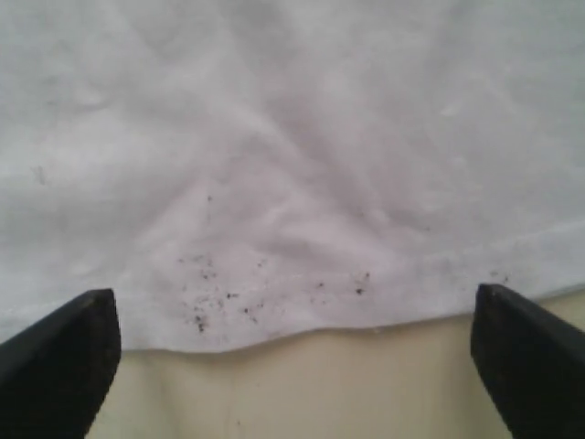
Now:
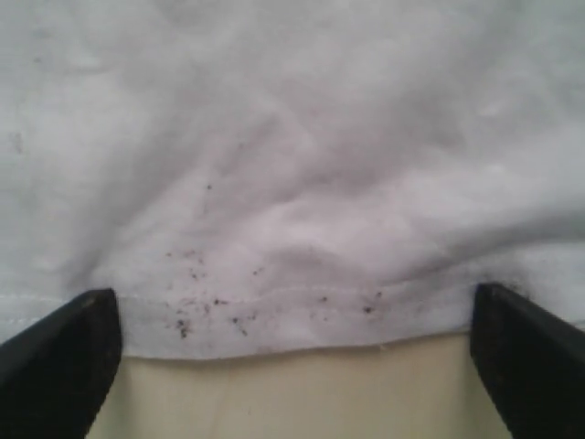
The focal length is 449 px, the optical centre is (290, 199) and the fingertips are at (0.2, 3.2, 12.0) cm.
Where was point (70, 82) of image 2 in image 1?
[79, 119]
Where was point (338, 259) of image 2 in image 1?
[330, 249]
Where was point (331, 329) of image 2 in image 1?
[329, 311]
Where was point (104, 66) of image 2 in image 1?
[106, 101]
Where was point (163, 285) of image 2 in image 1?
[178, 287]
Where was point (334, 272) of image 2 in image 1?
[327, 261]
